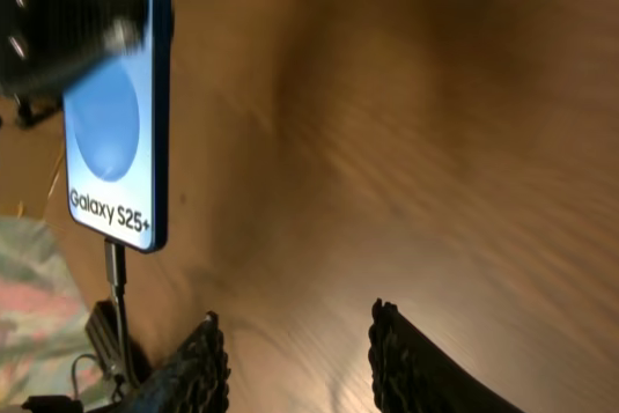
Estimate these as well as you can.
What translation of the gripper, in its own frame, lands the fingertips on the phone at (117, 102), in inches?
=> left 2.7 / up 1.8 / forward 3.4
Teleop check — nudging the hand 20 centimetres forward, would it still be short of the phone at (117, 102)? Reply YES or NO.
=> NO
